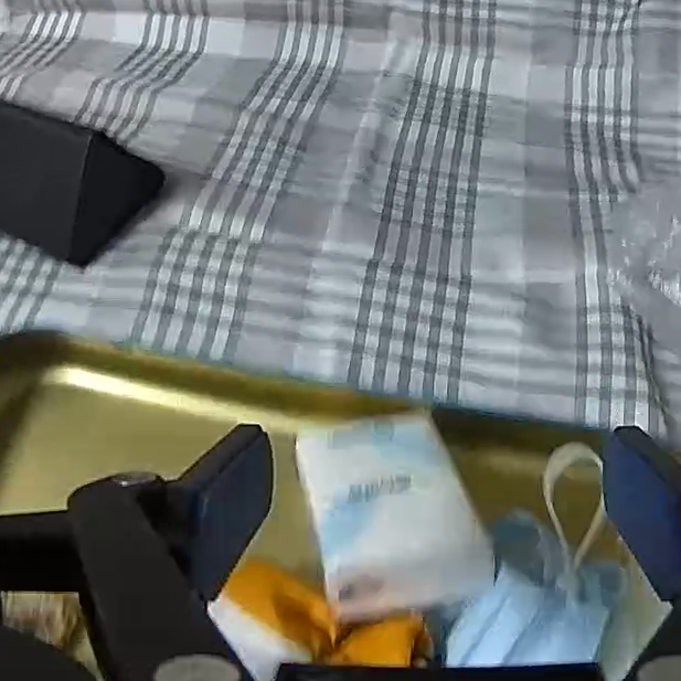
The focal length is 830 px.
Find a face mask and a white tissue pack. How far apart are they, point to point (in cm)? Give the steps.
Face mask: pixel (548, 602), depth ≈ 24.2 cm
White tissue pack: pixel (401, 536), depth ≈ 24.3 cm
Offset across the image ≈ 5.2 cm
Depth offset = 24.3 − 24.2 = 0.1 cm
Distance = √(offset across the image² + depth offset²) = √(5.2² + 0.1²) = 5.2 cm
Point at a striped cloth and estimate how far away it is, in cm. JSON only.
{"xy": [407, 13], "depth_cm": 52.3}
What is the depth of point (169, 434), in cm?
30.4
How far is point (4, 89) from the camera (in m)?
0.467
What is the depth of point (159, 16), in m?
0.529
